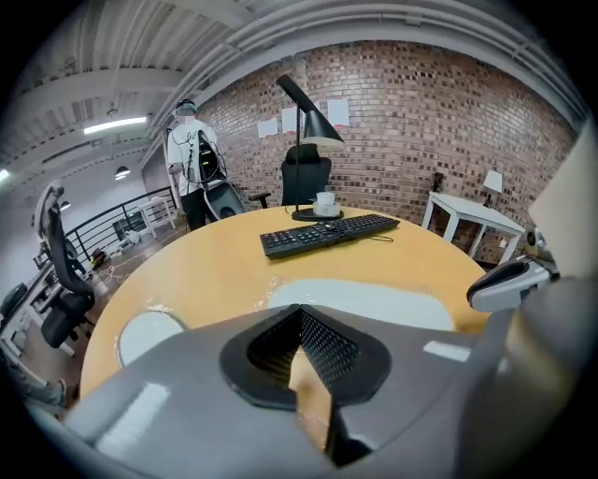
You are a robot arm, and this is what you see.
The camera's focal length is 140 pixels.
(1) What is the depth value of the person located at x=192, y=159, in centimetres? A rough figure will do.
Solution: Close to 92 centimetres.
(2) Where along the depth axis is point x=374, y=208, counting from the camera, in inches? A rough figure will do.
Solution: Close to 58 inches.
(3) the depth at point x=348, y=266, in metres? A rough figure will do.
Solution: It's roughly 0.29 metres from the lens.
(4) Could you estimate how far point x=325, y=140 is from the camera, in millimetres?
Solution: Close to 430 millimetres.
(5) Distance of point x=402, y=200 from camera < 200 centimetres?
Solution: yes
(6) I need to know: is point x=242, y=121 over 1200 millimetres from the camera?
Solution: yes
